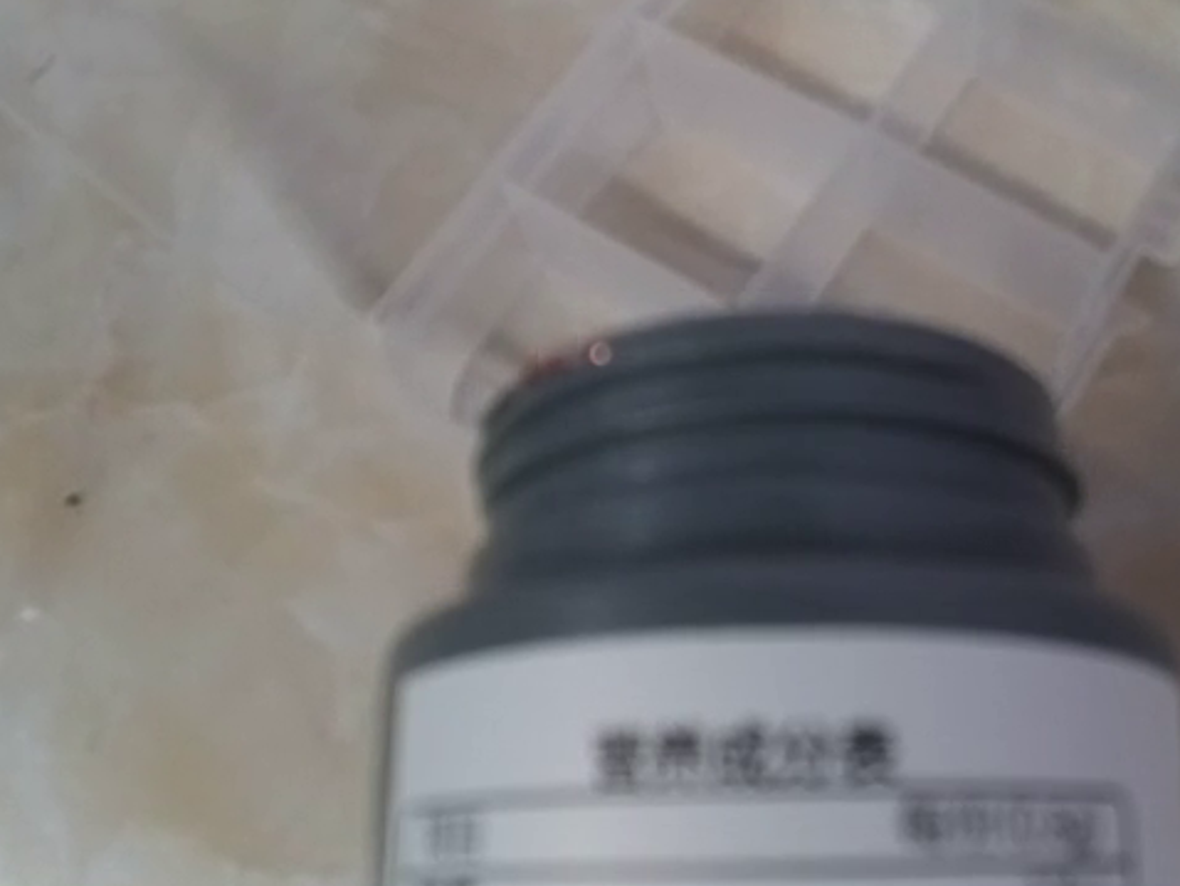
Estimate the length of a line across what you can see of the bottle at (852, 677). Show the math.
True size ~ 4.4 cm
Edge pixels: (391, 677), (1176, 677)
Size in the image = 1176 - 391 = 785 px
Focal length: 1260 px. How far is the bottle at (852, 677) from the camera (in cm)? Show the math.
Depth = focal length * true size / size in the image = 1260 * 4.4 / 785 = 7.1 cm
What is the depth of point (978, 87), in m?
0.15
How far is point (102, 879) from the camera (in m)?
0.13
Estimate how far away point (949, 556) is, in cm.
6.6
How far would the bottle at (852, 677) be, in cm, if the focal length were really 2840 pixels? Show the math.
Depth = focal length * true size / size in the image = 2840 * 4.4 / 785 = 15.9 cm
